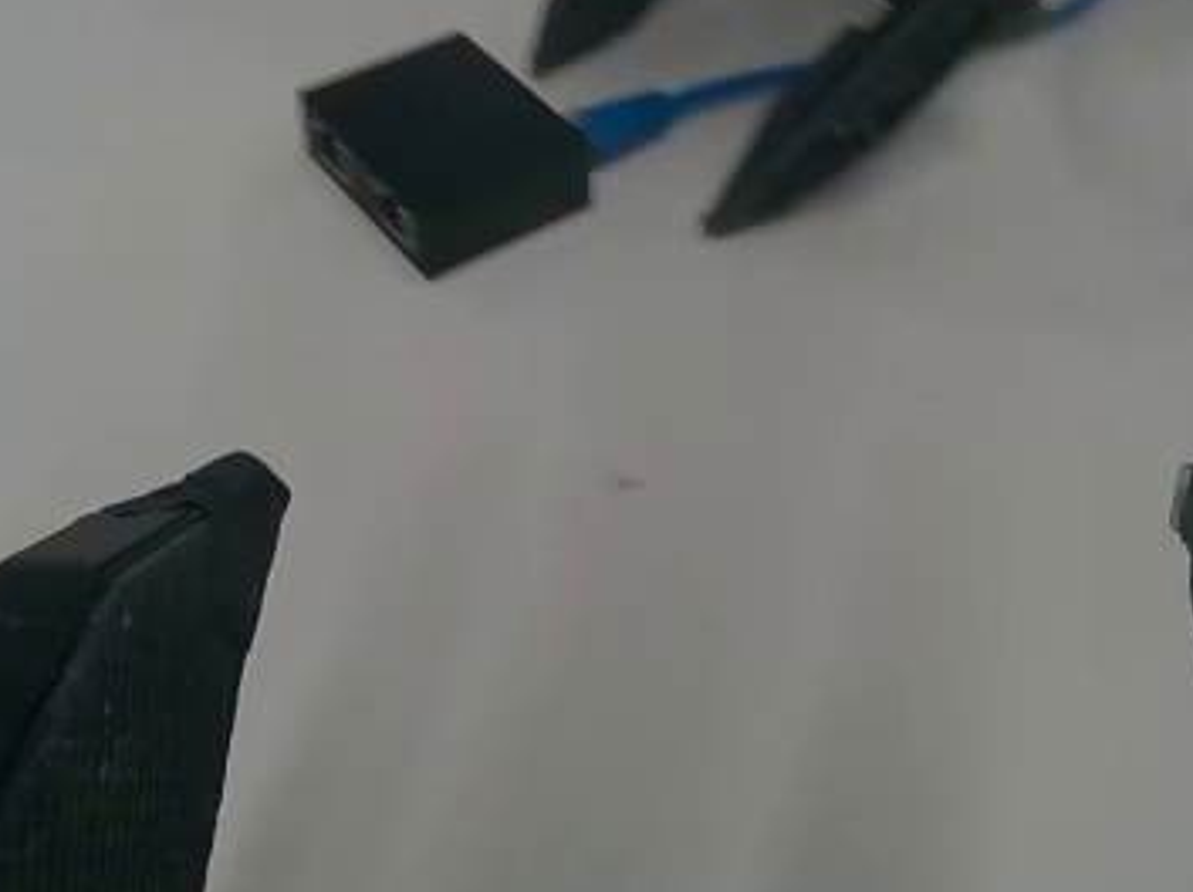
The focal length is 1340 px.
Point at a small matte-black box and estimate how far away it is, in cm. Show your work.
Pixel: (434, 136)
Opposite edges: (349, 193), (542, 104)
Size in the image = √((542 − 349)² + (193 − 104)²) = 213 px
Real size ≈ 4.5 cm
Distance = focal length × real size / size in the image = 1340 × 4.5 / 213 = 28.3 cm
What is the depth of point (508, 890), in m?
0.188
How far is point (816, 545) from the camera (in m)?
0.232
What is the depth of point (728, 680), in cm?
21.3
